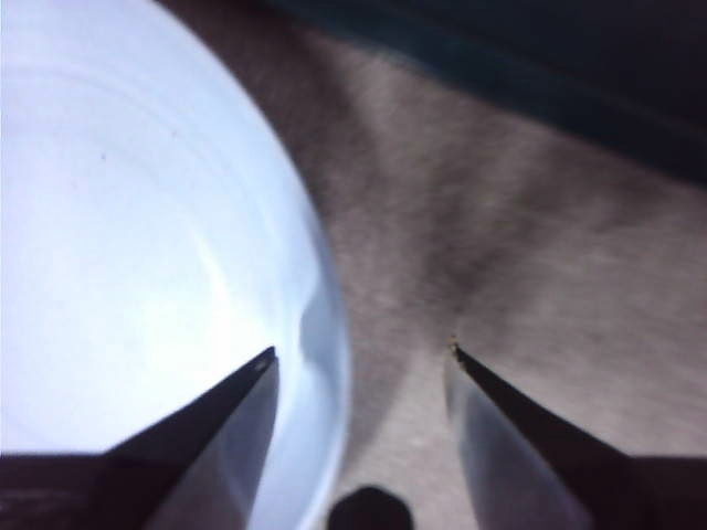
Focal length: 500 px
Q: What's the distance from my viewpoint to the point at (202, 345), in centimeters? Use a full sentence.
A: The distance from the camera to the point at (202, 345) is 14.4 centimeters.
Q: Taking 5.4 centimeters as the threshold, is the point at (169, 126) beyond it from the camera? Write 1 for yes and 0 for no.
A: 1
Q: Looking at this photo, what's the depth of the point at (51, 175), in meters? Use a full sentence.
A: The point at (51, 175) appears at a camera distance of 0.147 meters.
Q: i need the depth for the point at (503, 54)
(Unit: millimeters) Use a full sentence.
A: The point at (503, 54) sits 114 millimeters from the camera.
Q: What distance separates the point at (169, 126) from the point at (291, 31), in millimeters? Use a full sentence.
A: The segment joining the point at (169, 126) and the point at (291, 31) has a length of 41 millimeters.
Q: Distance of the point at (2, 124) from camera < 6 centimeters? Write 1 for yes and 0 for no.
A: 0
